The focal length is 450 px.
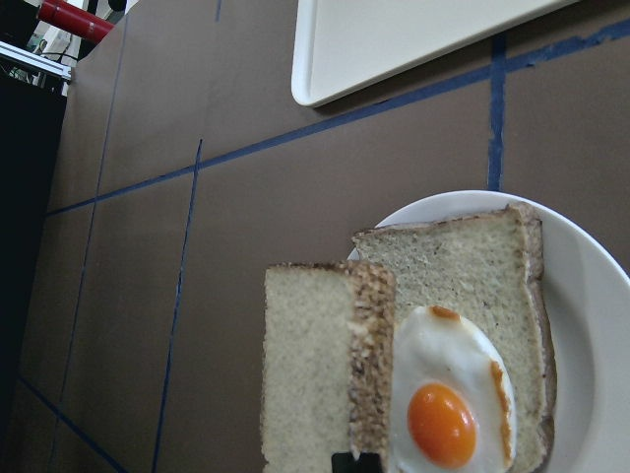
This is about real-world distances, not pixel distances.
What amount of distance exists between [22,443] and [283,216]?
0.93 metres

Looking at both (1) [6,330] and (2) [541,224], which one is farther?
(1) [6,330]

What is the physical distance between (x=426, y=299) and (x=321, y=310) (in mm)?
113

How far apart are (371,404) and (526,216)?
0.13 m

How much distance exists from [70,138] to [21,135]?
0.13m

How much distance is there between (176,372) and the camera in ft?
1.76

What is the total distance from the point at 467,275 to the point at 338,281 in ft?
0.37

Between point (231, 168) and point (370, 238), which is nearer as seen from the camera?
point (370, 238)

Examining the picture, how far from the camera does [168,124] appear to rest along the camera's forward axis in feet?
2.25

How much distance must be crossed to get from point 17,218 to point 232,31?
2.844ft

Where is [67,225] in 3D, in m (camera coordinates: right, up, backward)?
(-0.552, 0.022, -1.010)

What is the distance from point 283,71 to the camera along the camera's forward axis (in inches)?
18.91

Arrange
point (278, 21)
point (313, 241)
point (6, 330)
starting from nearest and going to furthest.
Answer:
point (313, 241)
point (278, 21)
point (6, 330)

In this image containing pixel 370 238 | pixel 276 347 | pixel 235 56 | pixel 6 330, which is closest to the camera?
pixel 276 347

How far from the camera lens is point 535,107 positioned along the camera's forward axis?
273mm

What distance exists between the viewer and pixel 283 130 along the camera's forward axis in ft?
1.52

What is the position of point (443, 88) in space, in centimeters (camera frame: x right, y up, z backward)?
(9.1, 10.5, -32.5)

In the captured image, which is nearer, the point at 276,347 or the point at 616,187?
the point at 276,347

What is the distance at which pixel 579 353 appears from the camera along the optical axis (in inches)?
8.51

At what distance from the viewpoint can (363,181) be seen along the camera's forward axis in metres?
0.37

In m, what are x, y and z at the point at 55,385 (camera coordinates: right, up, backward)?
(-0.497, -0.288, -0.867)

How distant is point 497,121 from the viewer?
0.29 meters

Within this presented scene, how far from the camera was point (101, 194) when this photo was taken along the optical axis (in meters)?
0.86
